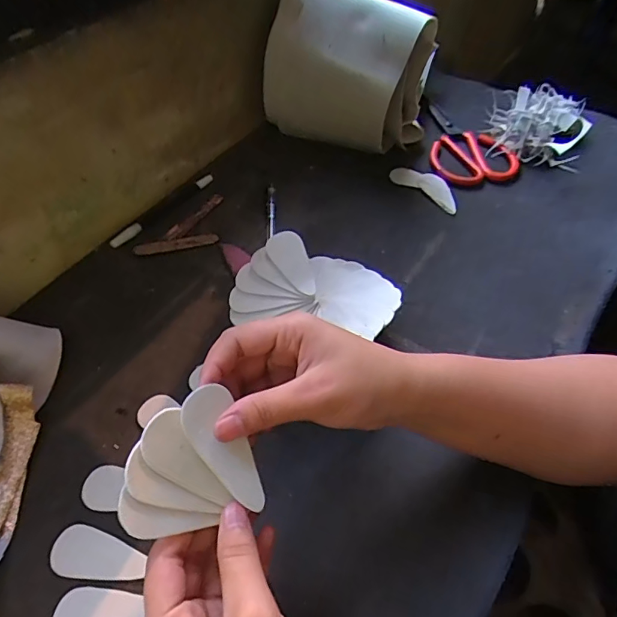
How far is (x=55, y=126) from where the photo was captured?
1.316 feet

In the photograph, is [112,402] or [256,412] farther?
[112,402]

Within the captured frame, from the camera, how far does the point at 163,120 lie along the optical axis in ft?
1.61

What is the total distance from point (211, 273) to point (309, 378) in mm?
255

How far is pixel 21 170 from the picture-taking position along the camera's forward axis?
1.273 ft

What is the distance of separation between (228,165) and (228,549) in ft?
1.50

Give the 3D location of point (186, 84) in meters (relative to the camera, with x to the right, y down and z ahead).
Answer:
(-0.131, -0.237, 0.500)

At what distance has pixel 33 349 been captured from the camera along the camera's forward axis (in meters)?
0.38

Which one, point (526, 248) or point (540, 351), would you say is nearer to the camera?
point (540, 351)

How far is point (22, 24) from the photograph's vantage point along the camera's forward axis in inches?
13.81

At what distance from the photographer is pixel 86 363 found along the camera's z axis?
399mm

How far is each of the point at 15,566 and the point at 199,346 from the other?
8.05 inches

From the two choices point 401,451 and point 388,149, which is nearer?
point 401,451

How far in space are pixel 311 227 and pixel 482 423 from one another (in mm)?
294

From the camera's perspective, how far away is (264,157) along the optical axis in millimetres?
581

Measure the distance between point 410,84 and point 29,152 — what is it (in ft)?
1.31

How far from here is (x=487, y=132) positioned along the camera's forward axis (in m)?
0.61

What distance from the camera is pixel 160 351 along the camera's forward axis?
411mm

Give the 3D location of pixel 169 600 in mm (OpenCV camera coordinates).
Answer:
(-64, 134, 207)

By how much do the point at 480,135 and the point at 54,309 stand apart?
1.771 feet

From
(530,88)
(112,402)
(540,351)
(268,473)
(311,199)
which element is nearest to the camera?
(268,473)

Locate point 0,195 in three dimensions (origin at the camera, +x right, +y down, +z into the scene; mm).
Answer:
(-256, -94, 377)

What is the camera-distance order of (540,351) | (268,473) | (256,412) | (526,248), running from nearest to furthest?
(256,412) < (268,473) < (540,351) < (526,248)
